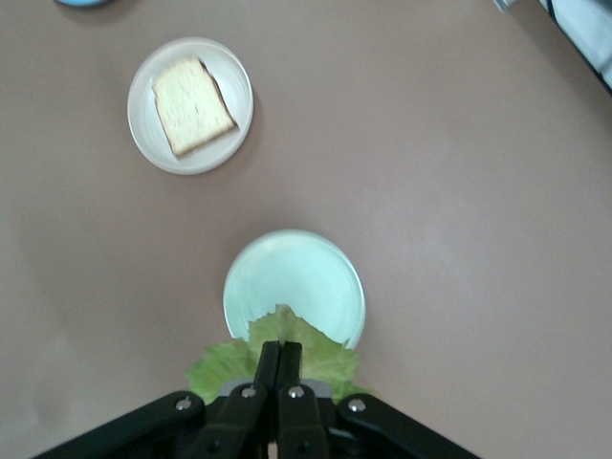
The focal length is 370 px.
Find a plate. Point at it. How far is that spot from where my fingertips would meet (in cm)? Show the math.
Where the fingertips would meet: at (284, 365), depth ≈ 16.4 cm
Plate: at (224, 66), depth ≈ 54.9 cm
Ahead = object depth - fingertip depth = 54.9 - 16.4 = 38.5 cm
Right of the fingertips ≈ -11.5 cm
Down from the fingertips ≈ -30.6 cm
Total distance = sqrt(ahead^2 + right^2 + down^2) = sqrt(38.5^2 + (-11.5)^2 + (-30.6)^2) = 50.5 cm
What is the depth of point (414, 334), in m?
0.508
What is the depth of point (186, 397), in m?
0.112
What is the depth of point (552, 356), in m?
0.479
